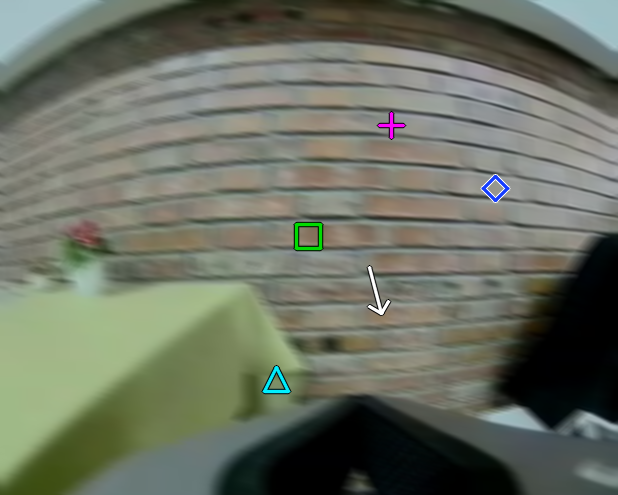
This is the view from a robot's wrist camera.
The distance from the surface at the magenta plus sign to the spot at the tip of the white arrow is 40.6 cm.
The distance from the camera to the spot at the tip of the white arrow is 51.0 cm.
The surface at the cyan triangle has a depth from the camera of 48.0 cm.
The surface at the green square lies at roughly 51.3 cm from the camera.
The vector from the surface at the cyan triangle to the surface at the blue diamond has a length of 65.3 cm.
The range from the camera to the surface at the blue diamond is 48.2 cm.
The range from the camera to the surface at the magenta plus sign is 49.3 cm.
